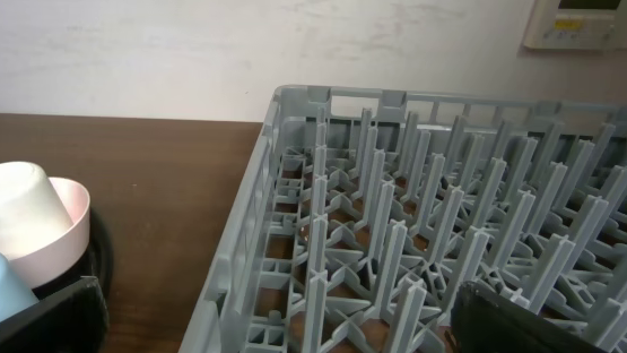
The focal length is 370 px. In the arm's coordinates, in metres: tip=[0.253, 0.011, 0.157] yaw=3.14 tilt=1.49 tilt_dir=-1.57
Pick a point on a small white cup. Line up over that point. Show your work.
Small white cup: pixel (16, 215)
Where the gripper would land: below the picture
Error right in the picture ≈ -0.210 m
Error up in the picture ≈ 0.170 m
Picture right, in the arm's axes = (cos(yaw), sin(yaw)) = (cos(3.14), sin(3.14)) = (-1.000, 0.002)
Picture up, in the arm's axes = (-sin(yaw), cos(yaw)) = (-0.002, -1.000)
Move = error right × picture right + error up × picture up = -0.210 × (-1.000, 0.002) + 0.170 × (-0.002, -1.000) = (0.210, -0.170) m
New position = tip + move = (0.253, 0.011) + (0.210, -0.170) = (0.463, -0.159) m
Distance to move = √(0.210² + (-0.170)²) = 0.270 m
Lined up before moving (within 0.02 m)? 0.270 ≥ 0.02, so no
